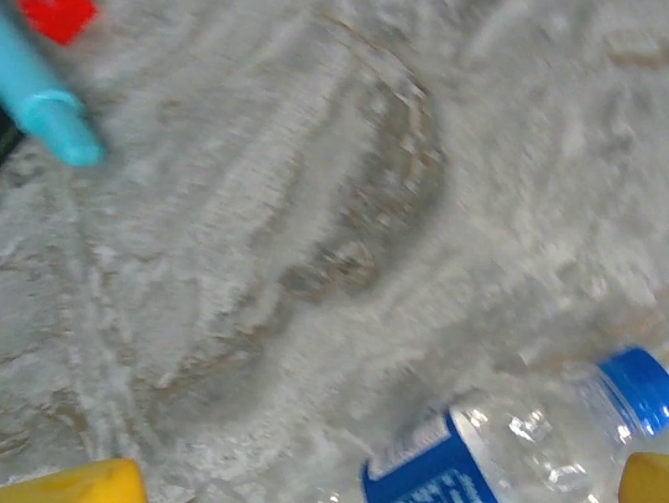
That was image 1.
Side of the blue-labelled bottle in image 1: right.
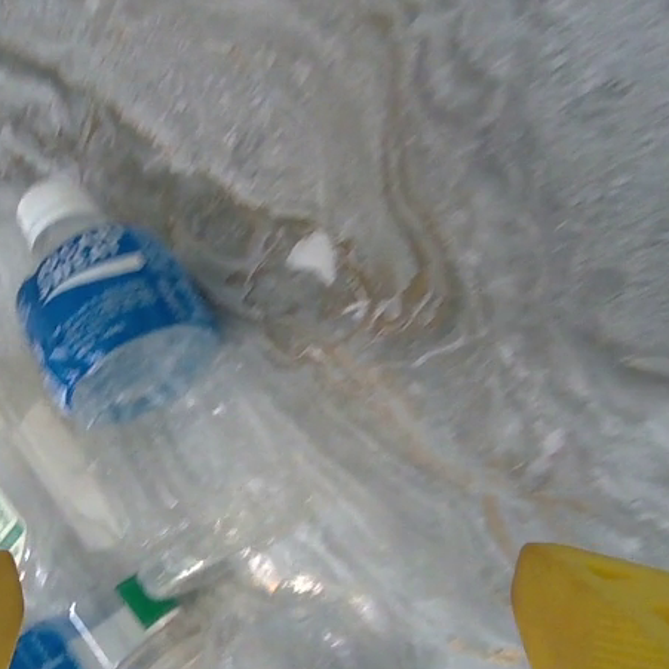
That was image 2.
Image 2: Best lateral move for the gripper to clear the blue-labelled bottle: right.
